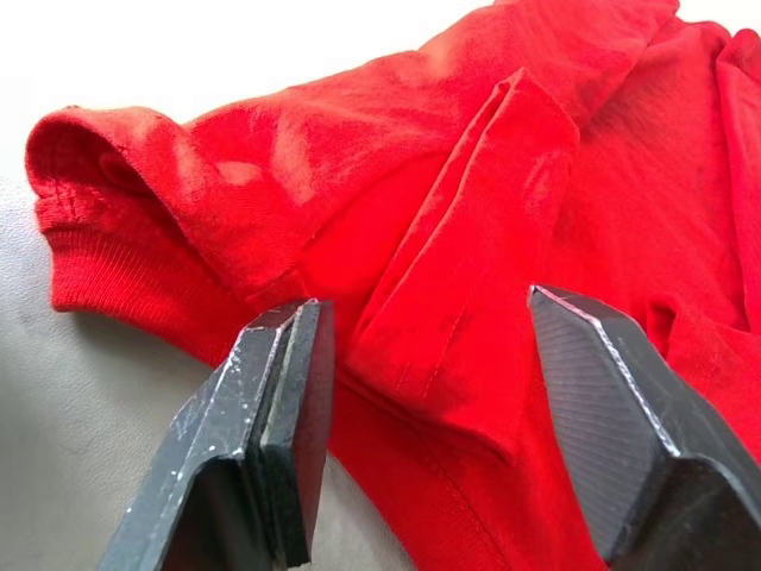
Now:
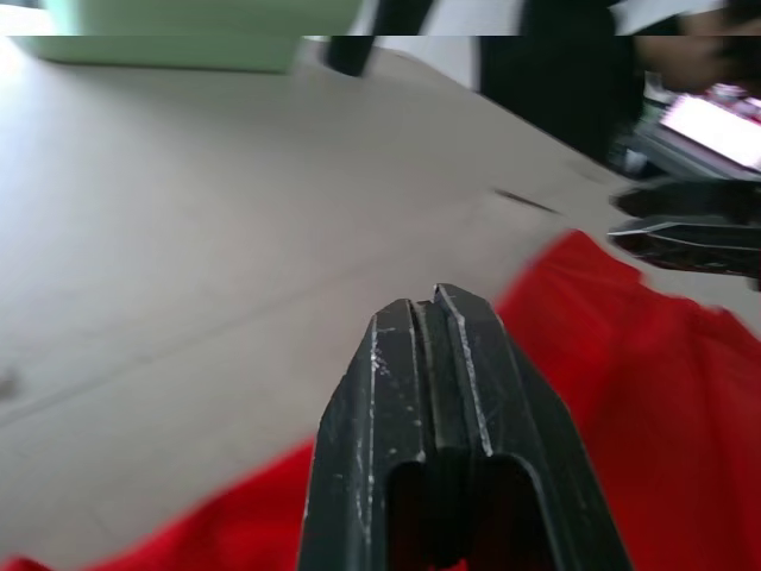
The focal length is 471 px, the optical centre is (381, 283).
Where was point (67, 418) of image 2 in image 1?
out of view
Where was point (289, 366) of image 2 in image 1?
out of view
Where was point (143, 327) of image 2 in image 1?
out of view
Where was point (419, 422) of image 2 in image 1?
on the gripper
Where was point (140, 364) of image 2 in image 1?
out of view
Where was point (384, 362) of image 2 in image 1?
on the gripper
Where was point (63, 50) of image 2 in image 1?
out of view
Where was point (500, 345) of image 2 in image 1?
on the gripper
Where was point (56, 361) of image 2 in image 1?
out of view
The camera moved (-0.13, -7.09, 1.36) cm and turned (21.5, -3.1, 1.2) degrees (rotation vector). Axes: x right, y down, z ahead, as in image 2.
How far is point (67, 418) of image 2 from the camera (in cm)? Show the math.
Match in image 1: out of view, so can't triangulate
Depth: about 13.4 cm
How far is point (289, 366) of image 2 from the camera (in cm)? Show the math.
Match in image 1: out of view, so can't triangulate
Depth: about 17.6 cm
